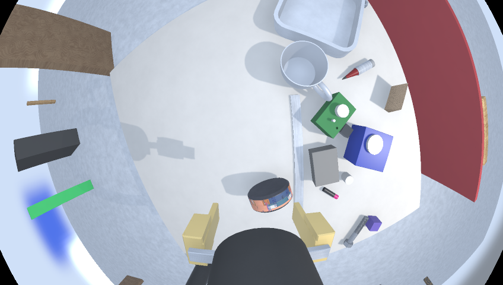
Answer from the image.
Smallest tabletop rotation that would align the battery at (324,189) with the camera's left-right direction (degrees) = 31
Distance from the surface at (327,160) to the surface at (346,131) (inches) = 2.8
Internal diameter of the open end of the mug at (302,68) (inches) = 3.1
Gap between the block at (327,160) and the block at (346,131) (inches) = 1.2
